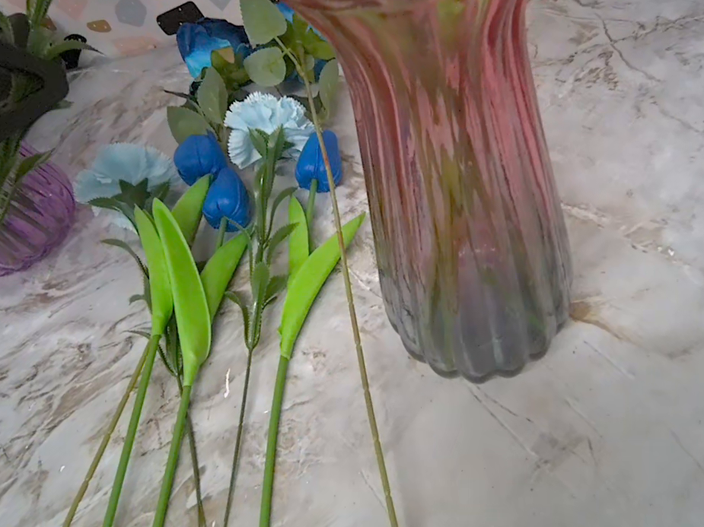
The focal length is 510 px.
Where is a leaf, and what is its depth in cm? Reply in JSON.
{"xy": [191, 306], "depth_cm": 32.8}
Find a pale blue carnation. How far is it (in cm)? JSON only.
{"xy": [262, 112], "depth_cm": 37.6}
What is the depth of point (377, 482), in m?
0.265
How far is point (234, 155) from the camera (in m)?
0.386
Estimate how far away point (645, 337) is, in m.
0.273
